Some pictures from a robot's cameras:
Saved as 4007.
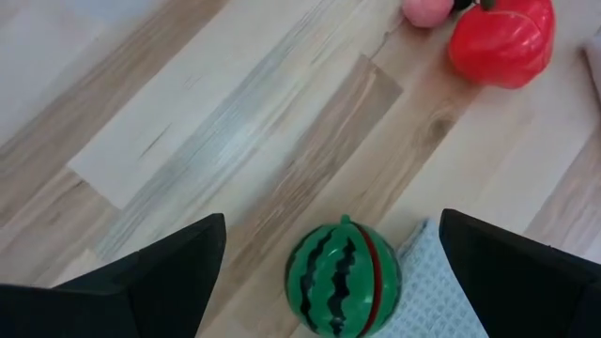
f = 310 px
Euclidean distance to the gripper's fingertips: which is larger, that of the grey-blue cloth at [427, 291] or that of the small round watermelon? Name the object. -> grey-blue cloth
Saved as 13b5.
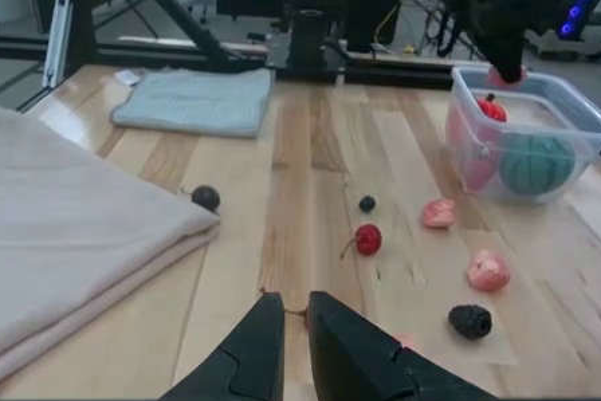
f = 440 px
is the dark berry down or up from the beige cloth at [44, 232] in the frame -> down
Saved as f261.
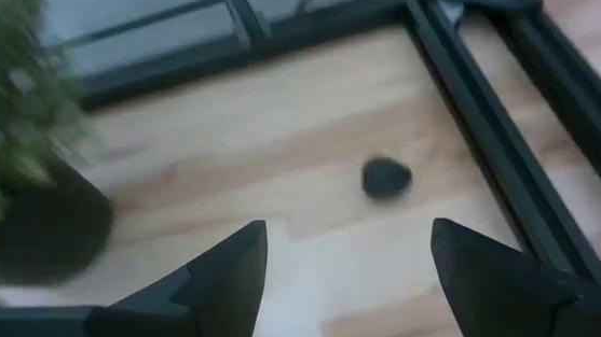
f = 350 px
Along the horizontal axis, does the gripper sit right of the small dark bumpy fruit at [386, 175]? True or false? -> false
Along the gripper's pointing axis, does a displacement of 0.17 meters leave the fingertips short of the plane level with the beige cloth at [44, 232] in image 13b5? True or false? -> true
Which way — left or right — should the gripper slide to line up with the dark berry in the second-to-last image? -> right
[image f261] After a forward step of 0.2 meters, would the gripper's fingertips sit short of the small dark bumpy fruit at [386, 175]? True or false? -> false
